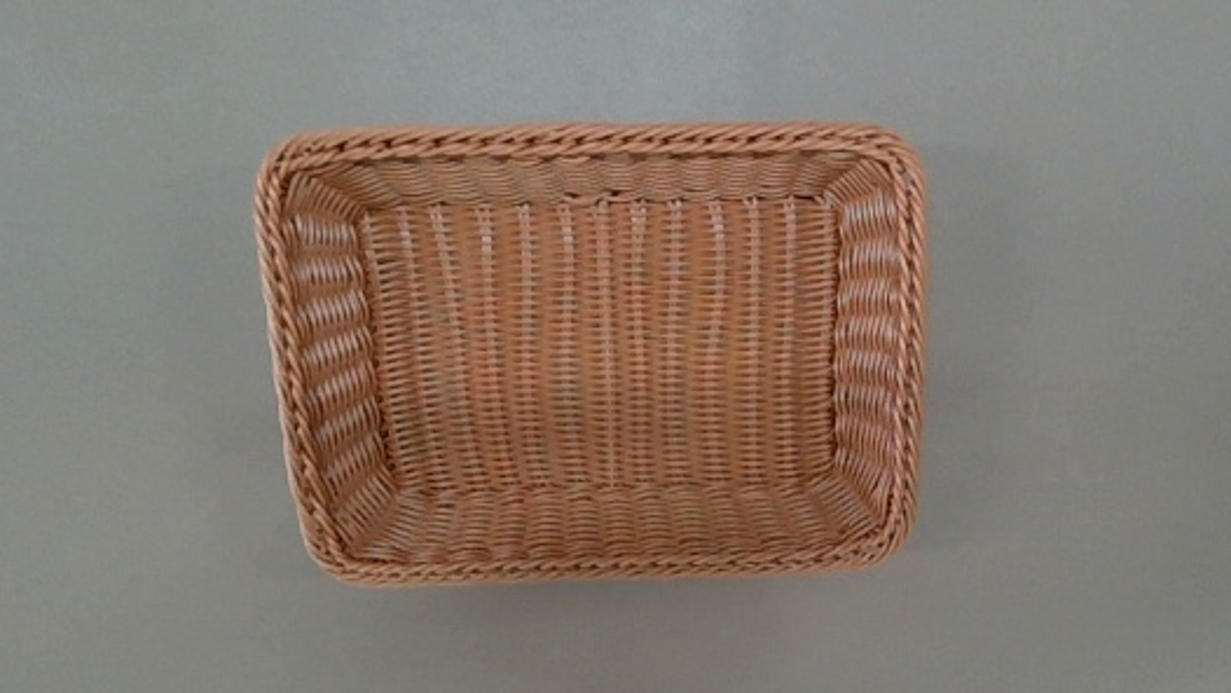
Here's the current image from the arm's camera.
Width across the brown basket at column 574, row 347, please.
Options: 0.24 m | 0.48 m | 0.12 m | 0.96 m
0.24 m
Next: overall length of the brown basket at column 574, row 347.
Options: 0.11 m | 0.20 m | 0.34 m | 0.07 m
0.34 m
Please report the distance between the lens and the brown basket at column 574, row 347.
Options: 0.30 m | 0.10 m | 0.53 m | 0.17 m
0.53 m
